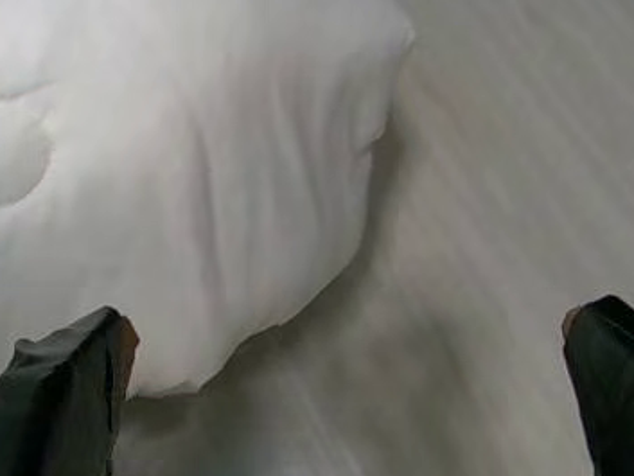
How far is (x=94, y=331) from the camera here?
0.307 ft

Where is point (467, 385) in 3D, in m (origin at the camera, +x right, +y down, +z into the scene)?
(0.136, 0.134, 0.663)

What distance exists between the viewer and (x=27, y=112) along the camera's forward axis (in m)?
0.245

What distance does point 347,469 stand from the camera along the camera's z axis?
636 mm

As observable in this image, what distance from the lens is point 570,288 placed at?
2.279 ft

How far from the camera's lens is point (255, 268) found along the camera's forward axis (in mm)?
325

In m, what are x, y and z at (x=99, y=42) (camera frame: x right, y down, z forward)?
(-0.077, -0.069, 0.253)

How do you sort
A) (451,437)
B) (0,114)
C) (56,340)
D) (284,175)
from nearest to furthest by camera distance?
(56,340), (0,114), (284,175), (451,437)

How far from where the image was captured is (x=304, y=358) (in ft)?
2.172

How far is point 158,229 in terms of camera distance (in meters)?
0.283

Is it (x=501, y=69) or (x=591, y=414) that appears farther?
(x=501, y=69)

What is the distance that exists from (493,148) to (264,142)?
47.6 centimetres

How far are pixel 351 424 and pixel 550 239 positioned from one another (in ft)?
0.859

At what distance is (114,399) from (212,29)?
0.205 m

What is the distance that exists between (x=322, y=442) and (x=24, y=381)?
1.925 feet

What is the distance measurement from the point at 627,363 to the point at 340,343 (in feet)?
1.920

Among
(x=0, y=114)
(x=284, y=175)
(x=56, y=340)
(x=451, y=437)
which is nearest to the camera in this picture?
(x=56, y=340)

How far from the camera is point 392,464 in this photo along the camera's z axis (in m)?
0.639

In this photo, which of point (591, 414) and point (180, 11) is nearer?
point (591, 414)

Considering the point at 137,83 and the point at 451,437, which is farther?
the point at 451,437

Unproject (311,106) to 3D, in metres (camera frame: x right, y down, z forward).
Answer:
(-0.003, -0.059, 0.327)

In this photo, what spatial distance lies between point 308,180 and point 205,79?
0.082 m

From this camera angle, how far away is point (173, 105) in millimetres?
270
